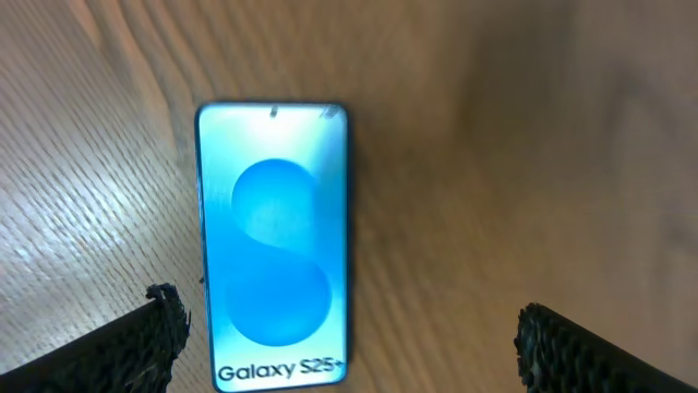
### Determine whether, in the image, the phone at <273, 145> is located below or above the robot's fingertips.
In the image, the phone at <273, 145> is above the robot's fingertips.

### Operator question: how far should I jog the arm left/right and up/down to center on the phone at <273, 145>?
The horizontal and vertical correction to target the phone at <273, 145> is 3.8 cm left and 1.8 cm up.

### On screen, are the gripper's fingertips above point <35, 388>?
Yes.

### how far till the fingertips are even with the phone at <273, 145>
To be level with the phone at <273, 145>, the gripper must still advance 9.8 cm.

